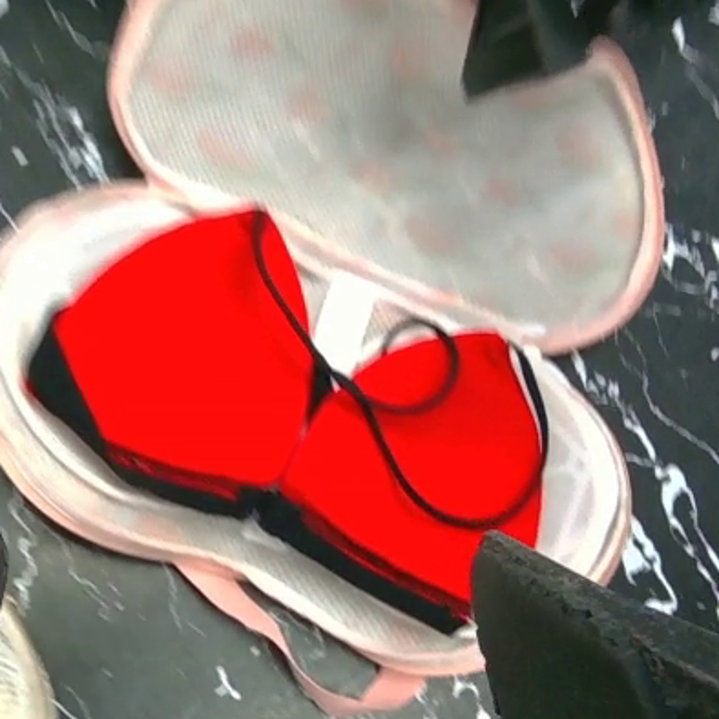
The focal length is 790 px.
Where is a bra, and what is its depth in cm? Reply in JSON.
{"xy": [378, 464], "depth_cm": 35.1}
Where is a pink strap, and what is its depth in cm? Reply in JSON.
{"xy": [395, 688], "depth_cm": 37.0}
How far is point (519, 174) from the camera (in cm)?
45.0
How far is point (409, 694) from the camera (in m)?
0.371
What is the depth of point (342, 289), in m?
0.394
